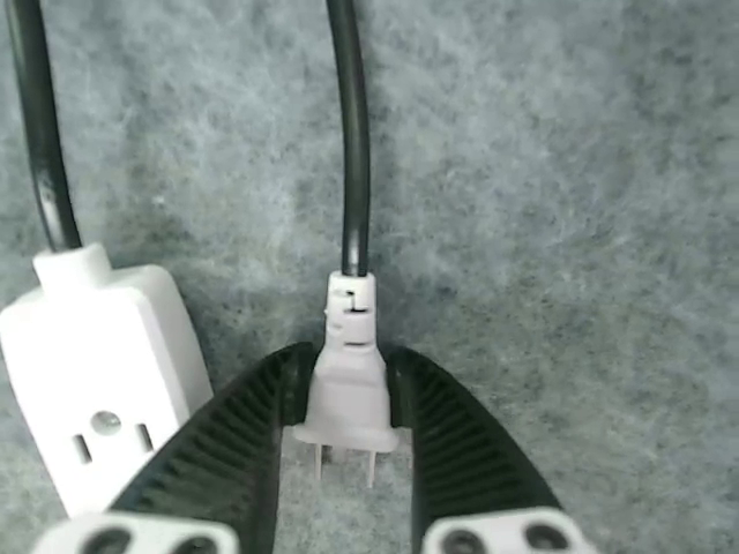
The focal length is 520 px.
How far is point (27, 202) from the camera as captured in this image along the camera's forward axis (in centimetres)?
11.1

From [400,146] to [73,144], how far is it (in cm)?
6.8

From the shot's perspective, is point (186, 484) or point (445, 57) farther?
point (445, 57)

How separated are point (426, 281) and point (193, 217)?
5.3cm

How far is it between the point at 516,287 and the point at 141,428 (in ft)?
0.279

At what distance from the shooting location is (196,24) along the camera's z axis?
0.346 feet

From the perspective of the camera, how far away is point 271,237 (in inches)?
4.54

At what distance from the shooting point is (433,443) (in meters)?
0.096

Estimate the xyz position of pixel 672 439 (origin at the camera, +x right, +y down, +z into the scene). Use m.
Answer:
(0.073, 0.041, 0.131)

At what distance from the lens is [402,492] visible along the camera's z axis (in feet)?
0.433

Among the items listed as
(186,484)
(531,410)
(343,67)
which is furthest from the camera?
(531,410)

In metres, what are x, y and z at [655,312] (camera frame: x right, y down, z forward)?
(0.065, 0.008, 0.124)

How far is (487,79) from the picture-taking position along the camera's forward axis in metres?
0.111

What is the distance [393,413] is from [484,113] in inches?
2.67

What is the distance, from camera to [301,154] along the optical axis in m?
0.112

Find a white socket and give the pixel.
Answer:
(99, 381)

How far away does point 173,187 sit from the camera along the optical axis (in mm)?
112

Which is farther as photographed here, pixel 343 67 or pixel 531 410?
pixel 531 410
